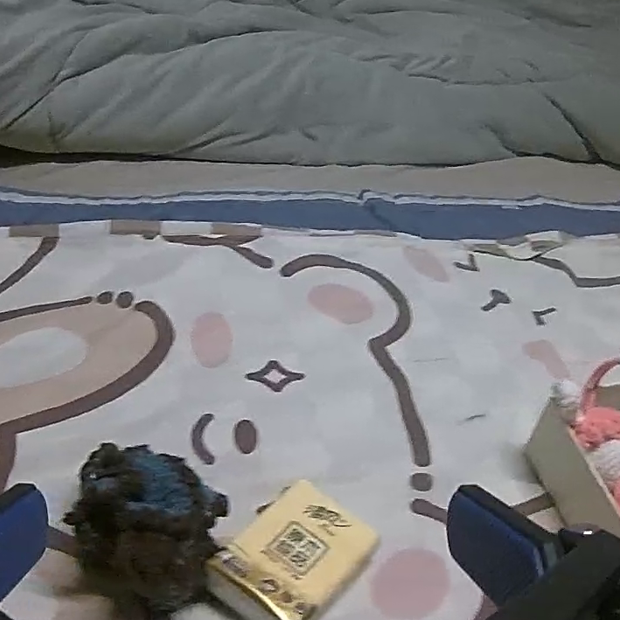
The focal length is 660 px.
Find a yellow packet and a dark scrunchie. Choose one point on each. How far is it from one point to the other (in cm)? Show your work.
Yellow packet: pixel (292, 553), depth ≈ 29.2 cm
Dark scrunchie: pixel (145, 518), depth ≈ 25.7 cm
Difference in the image plane ≈ 6.8 cm
Depth difference = 29.2 − 25.7 = 3.5 cm
Distance = √(difference in the image plane² + depth difference²) = √(6.8² + 3.5²) = 7.6 cm
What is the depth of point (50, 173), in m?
0.61
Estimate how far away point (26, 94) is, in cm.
57.2
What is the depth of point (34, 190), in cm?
58.6
